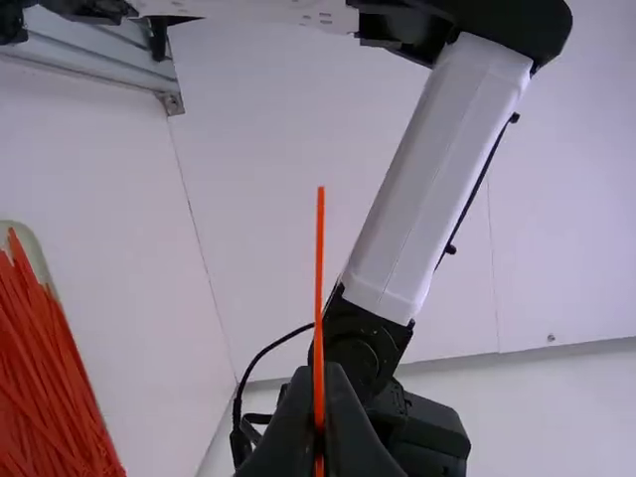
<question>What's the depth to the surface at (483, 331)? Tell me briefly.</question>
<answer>Depth: 0.851 m.</answer>
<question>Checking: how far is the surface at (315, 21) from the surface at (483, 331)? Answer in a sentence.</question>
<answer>The distance is about 0.765 m.</answer>
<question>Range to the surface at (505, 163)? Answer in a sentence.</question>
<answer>The surface at (505, 163) sits about 0.753 m away.</answer>
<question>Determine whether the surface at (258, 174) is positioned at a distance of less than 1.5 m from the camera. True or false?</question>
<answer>True.</answer>
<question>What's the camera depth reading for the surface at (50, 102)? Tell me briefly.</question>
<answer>Roughly 0.460 m.</answer>
